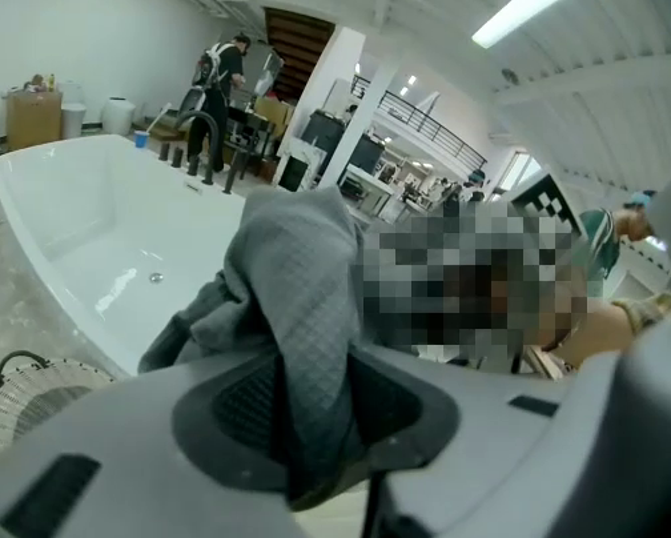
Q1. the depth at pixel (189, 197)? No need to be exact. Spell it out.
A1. seventy centimetres

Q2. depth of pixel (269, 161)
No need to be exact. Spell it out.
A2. two hundred sixty-two centimetres

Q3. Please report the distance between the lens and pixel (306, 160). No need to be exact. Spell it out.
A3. two hundred eighteen centimetres

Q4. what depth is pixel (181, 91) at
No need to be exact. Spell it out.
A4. two hundred thirty-four centimetres

